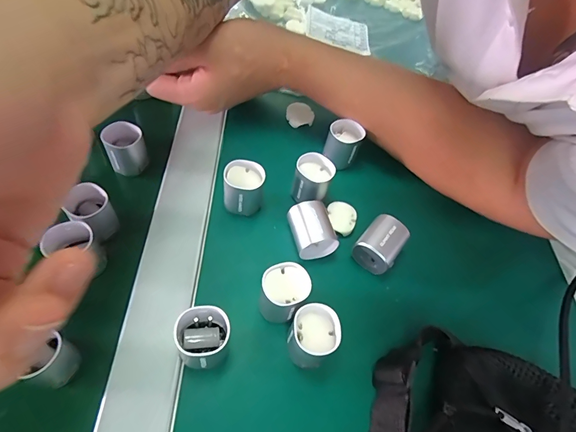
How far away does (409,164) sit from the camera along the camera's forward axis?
324 mm

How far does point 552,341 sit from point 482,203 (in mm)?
113

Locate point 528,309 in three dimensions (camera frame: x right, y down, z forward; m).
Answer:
(0.187, 0.073, 0.288)

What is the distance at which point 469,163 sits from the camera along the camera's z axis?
0.977ft

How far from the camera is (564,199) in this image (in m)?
0.237

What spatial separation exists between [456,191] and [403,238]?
0.074 meters

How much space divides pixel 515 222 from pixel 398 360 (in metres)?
0.155

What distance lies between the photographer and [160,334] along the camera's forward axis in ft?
0.788

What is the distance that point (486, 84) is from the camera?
240 mm

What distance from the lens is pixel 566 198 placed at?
0.772 ft

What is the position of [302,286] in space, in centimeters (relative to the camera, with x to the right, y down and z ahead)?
(0.9, 4.5, 23.5)

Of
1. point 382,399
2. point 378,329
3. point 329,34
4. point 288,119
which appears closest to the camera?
point 382,399

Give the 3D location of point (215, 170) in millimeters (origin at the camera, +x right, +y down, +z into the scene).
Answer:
(-63, -40, 320)

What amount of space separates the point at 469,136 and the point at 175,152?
9.68 inches

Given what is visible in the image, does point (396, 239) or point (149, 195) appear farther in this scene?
point (149, 195)

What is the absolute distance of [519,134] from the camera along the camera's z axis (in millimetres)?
280

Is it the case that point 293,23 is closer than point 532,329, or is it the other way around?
point 532,329

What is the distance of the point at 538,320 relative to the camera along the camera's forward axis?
284 mm

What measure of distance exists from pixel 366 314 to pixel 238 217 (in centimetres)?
12.2

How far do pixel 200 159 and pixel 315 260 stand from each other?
135 mm

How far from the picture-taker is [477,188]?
0.300 meters

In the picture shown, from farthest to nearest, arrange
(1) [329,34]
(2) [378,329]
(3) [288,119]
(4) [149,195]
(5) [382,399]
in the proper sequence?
(1) [329,34] > (3) [288,119] > (4) [149,195] > (2) [378,329] > (5) [382,399]

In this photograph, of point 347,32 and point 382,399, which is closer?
point 382,399
